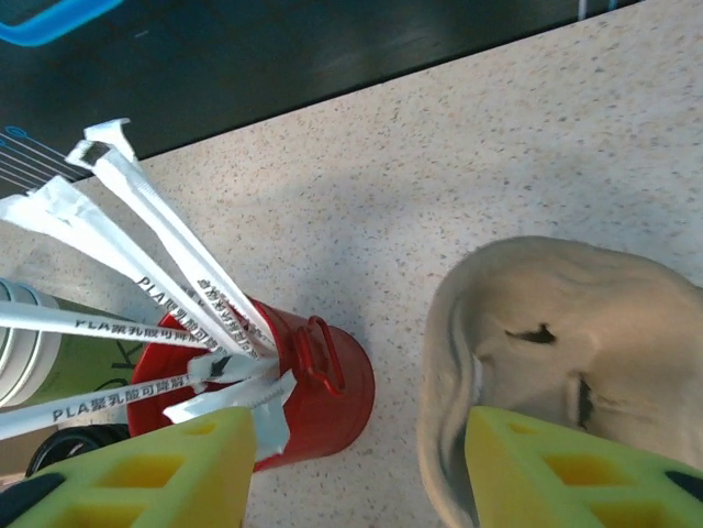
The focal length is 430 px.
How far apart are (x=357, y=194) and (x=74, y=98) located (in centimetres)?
26.8

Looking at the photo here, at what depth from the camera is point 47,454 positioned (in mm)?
316

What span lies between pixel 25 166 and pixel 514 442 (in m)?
0.59

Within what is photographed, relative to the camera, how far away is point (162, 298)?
0.20 metres

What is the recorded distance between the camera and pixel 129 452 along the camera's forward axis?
0.232 ft

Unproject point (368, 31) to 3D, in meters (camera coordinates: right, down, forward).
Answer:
(0.011, -0.171, 0.308)

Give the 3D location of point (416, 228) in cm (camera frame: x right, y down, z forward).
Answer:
(4.6, -2.9, 30.8)

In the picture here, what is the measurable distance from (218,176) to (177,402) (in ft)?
0.75

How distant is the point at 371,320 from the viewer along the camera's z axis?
304 mm

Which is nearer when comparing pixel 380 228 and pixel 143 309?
pixel 380 228

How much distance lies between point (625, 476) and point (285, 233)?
0.31 metres

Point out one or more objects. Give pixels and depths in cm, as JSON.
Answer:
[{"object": "red cup", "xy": [324, 385], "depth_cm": 22.0}, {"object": "cardboard carrier", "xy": [550, 330], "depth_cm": 17.4}]

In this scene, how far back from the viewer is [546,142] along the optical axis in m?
0.28

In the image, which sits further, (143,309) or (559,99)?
(143,309)

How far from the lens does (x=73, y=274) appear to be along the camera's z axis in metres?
0.46

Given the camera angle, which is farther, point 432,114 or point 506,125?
point 432,114

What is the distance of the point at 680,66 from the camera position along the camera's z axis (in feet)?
0.86

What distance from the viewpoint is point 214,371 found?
0.767 ft
